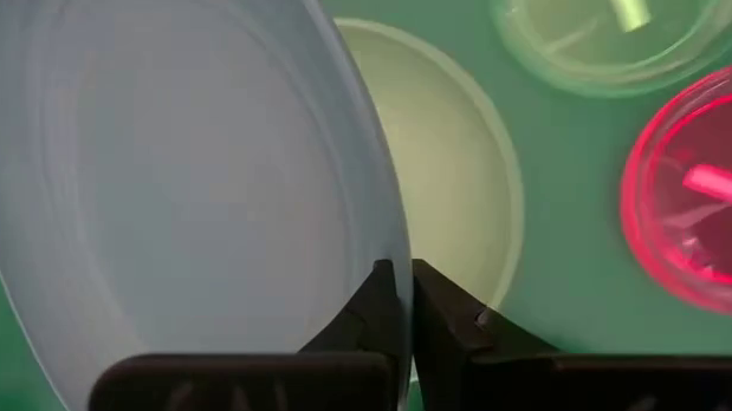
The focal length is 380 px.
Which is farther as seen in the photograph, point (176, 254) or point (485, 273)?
point (485, 273)

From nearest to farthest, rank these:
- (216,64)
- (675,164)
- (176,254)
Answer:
(216,64) < (176,254) < (675,164)

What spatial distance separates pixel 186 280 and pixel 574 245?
24.4cm

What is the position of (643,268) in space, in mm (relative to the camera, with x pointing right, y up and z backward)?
(188, -43, -259)

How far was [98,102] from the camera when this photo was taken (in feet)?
0.541

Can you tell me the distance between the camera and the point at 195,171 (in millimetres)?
155

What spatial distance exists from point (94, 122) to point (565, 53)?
0.904 feet

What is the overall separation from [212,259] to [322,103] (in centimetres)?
8.1

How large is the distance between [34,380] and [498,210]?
43.8 cm

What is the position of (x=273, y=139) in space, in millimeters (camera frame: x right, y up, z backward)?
(-34, 24, -142)

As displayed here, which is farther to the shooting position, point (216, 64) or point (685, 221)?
point (685, 221)

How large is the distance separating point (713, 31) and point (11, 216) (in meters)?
0.409

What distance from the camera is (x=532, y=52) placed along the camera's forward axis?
0.258 m

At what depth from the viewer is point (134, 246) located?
0.174 m

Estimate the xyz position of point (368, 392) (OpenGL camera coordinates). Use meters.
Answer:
(0.000, -0.018, -0.036)

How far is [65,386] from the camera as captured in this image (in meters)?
0.185

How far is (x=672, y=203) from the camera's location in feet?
0.828

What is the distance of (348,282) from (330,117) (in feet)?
0.194

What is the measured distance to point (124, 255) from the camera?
17.7 centimetres

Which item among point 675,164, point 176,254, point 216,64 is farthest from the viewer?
point 675,164

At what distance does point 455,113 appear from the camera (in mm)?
267

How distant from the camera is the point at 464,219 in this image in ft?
0.887

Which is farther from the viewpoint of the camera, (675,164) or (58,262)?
(675,164)
